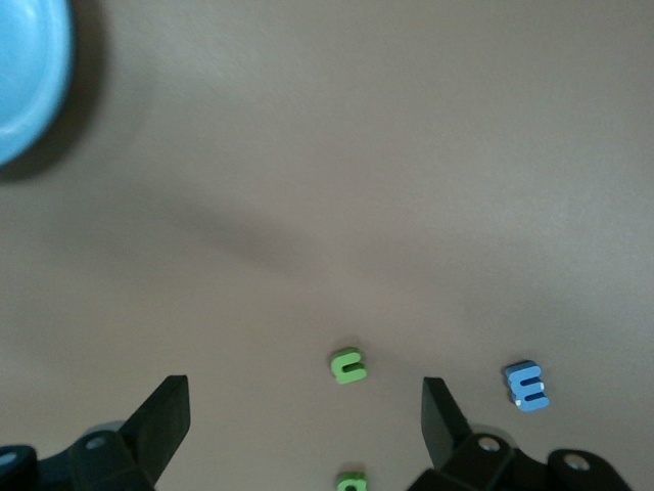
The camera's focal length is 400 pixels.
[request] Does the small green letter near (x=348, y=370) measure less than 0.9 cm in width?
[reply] no
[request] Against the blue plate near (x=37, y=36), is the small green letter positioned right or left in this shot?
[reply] right
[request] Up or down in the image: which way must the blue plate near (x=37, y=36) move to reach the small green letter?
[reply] down
